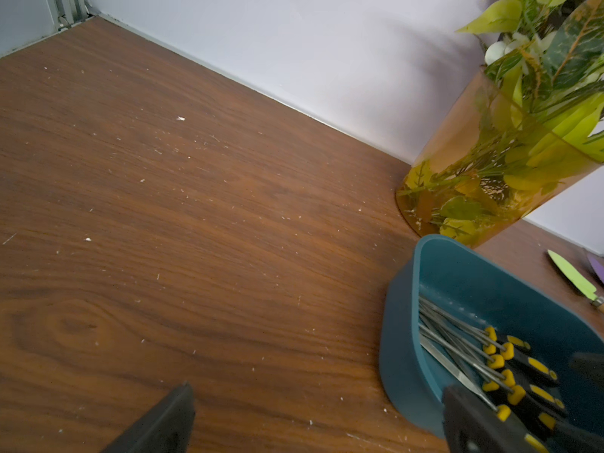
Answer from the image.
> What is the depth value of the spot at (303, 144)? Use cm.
38.0
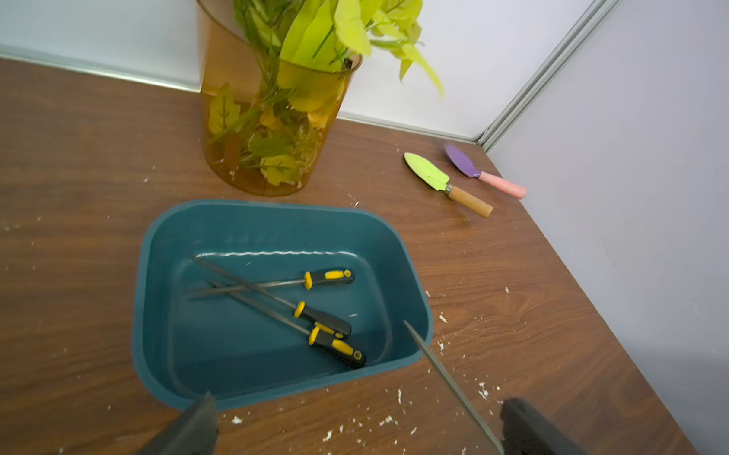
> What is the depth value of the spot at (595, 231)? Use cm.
60.3
